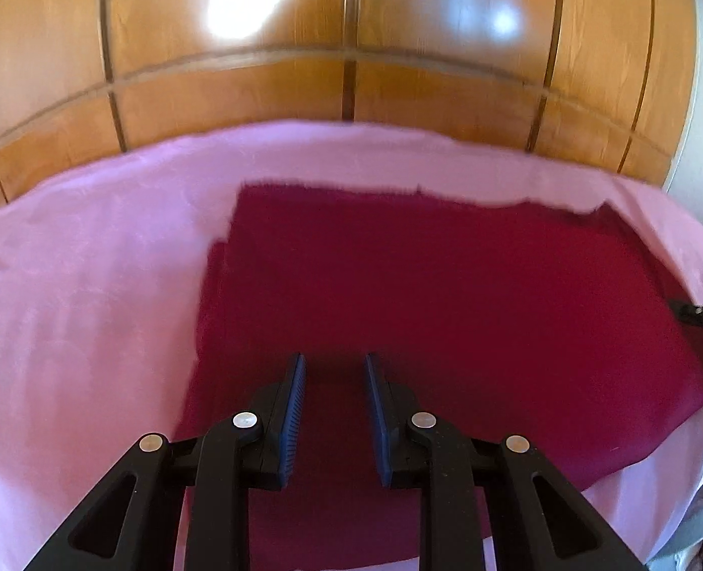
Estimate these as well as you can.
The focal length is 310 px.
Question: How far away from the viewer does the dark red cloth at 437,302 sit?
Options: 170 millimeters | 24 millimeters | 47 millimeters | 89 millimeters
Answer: 170 millimeters

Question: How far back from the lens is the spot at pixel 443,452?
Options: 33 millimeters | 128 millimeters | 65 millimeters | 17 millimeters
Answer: 65 millimeters

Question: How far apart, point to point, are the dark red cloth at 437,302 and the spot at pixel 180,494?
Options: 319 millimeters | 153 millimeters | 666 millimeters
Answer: 153 millimeters

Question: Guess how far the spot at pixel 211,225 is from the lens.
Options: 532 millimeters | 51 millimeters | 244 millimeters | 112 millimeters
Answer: 244 millimeters

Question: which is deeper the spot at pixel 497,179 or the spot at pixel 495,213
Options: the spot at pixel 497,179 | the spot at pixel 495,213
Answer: the spot at pixel 497,179

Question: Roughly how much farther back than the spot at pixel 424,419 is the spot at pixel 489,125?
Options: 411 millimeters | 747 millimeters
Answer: 411 millimeters

